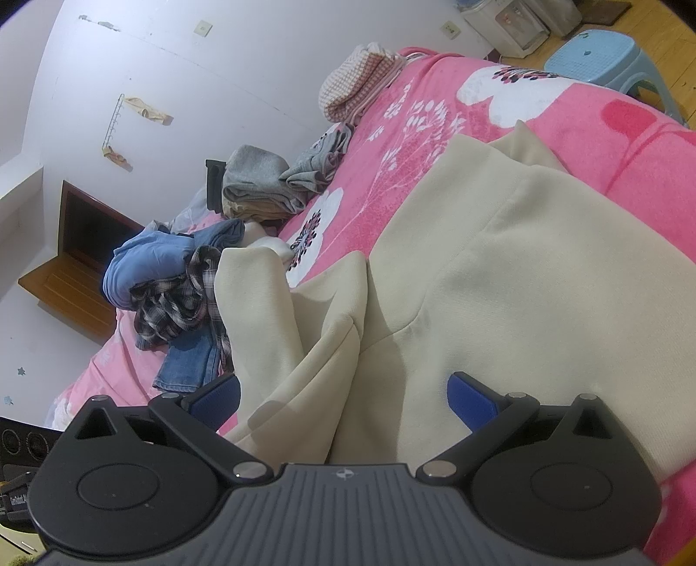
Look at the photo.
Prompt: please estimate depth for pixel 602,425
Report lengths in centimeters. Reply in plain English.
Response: About 6.4cm.

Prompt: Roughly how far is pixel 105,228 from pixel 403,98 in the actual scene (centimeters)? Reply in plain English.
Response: Estimated: 255.3cm.

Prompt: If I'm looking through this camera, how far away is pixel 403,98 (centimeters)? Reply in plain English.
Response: Approximately 49.1cm.

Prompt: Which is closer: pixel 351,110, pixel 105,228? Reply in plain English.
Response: Pixel 351,110 is closer.

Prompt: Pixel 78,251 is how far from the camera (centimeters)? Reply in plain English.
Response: About 214.4cm from the camera.

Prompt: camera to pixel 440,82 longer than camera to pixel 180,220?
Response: No.

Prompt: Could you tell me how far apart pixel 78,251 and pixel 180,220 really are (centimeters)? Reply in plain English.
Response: I get 213.4cm.

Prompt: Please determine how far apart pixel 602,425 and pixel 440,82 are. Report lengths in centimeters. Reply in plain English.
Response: My estimate is 49.4cm.

